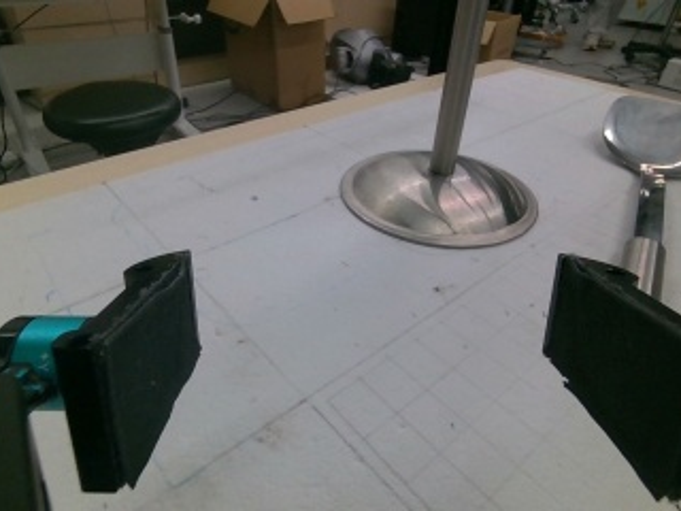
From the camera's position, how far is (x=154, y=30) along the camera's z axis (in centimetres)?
185.4

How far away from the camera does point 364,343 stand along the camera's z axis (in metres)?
0.235

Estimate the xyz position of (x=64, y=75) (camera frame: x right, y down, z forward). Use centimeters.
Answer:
(-106.7, -69.6, 174.2)

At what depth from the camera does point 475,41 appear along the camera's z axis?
0.300m

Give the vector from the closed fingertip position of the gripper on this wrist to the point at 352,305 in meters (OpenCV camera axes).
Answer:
(0.000, 0.020, 0.145)

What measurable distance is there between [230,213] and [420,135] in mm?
230

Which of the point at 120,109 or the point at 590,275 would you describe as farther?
the point at 120,109

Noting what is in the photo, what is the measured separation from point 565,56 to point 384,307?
12.423 feet

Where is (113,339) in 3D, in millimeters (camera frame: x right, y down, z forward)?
(-33, 12, 66)

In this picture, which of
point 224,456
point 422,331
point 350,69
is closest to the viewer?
point 224,456

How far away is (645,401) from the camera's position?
74 mm

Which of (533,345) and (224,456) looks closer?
(224,456)

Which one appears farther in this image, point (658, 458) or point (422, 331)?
point (422, 331)

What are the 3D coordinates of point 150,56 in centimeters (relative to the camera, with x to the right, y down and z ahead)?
(-79.9, -83.4, 190.1)

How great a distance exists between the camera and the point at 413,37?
2.933 metres

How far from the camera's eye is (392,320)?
0.823 feet

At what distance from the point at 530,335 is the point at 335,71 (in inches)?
105.03

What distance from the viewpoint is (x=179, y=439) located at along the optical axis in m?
0.188

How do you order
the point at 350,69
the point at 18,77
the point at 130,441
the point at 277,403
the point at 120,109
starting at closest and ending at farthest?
the point at 130,441 → the point at 277,403 → the point at 120,109 → the point at 18,77 → the point at 350,69

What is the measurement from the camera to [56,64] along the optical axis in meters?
1.708

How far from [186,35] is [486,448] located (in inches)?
102.70

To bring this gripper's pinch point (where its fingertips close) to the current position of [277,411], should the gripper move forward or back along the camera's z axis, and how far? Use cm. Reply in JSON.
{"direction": "forward", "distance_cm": 8.7}

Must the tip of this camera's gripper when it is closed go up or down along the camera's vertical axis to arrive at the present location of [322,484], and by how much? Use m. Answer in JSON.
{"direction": "down", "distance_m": 0.080}

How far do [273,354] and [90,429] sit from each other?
163 mm

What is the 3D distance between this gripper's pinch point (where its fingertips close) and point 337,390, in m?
0.112

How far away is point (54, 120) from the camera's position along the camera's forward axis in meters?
1.003

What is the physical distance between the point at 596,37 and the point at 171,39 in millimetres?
3185
